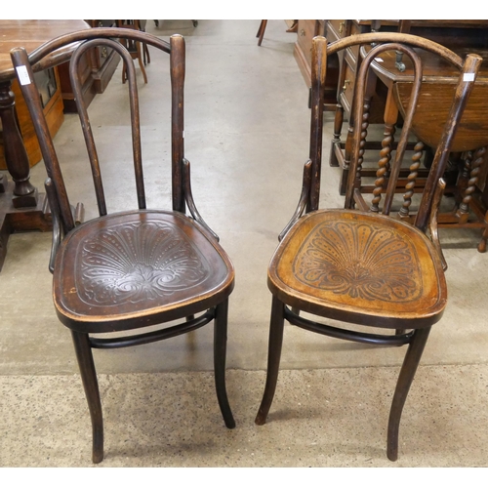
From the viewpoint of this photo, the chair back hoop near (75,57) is 187 cm away.
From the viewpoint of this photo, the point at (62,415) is 200 cm away.
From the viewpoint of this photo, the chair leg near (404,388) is 182 cm away.
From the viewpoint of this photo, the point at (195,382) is 210 cm away.
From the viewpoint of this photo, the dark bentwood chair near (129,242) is 187 cm away.
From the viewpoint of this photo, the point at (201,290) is 171 cm away.
